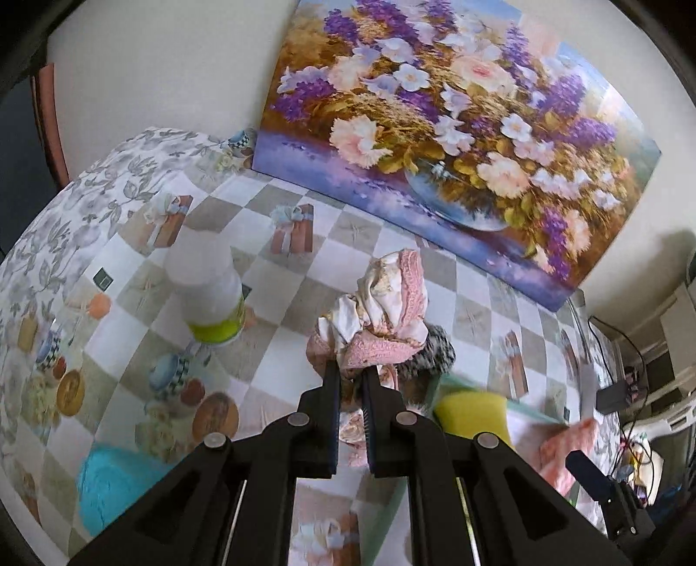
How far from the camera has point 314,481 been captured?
0.619ft

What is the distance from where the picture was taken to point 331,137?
31.9 cm

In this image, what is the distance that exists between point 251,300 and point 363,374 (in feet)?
0.622

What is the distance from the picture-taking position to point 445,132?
0.276 meters

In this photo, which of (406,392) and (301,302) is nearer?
(406,392)

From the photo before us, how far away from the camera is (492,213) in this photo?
1.069 feet

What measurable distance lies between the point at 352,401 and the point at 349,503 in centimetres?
15.2

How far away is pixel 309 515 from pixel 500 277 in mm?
415

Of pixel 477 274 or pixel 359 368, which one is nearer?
pixel 359 368

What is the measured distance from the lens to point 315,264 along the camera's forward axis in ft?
1.005

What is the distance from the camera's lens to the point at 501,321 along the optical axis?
332 millimetres

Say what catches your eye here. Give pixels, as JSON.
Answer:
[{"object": "turquoise cloth", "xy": [108, 483]}]

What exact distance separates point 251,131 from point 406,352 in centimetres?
47.5

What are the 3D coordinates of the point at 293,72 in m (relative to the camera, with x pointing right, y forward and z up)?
(-0.073, 0.262, 0.310)

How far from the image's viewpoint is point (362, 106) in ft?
0.921

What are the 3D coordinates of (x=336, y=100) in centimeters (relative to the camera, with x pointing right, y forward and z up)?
(-1.4, 28.2, 26.3)

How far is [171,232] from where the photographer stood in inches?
10.86

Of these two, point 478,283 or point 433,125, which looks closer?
point 433,125
